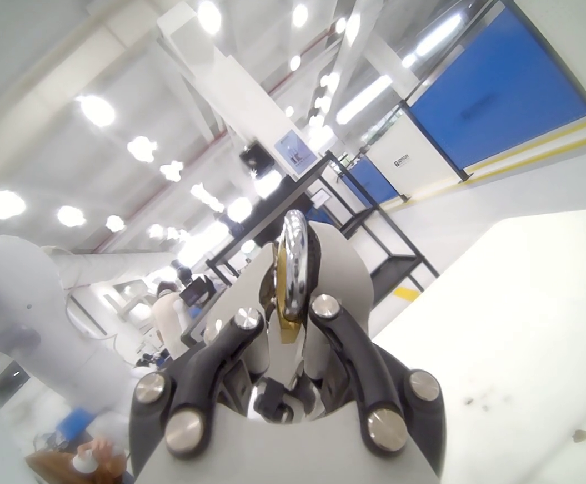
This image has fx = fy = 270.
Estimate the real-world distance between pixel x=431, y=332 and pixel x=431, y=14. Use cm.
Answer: It comes to 818.0 centimeters.
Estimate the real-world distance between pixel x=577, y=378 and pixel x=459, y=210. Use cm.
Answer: It comes to 264.4 centimeters.
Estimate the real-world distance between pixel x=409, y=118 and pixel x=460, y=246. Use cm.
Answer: It comes to 175.1 centimeters.
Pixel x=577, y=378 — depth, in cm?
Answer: About 25.3 centimeters.
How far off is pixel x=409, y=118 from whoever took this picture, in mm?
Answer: I'd say 3033 millimeters.
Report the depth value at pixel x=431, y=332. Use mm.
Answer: Around 497 millimeters.
